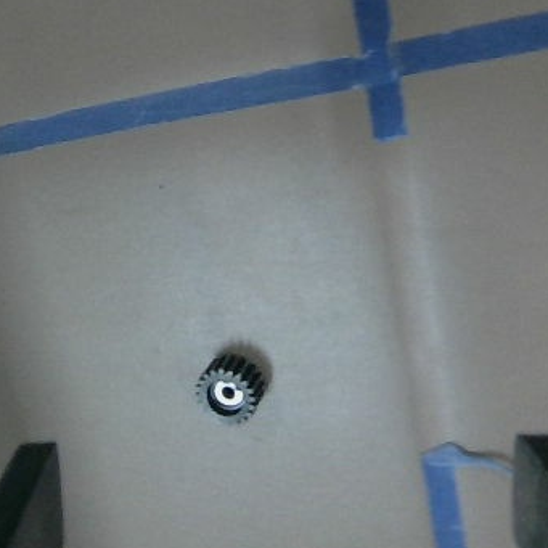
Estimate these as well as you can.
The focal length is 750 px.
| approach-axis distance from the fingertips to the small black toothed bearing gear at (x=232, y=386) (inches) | 4 |
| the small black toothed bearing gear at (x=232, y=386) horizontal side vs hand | left |
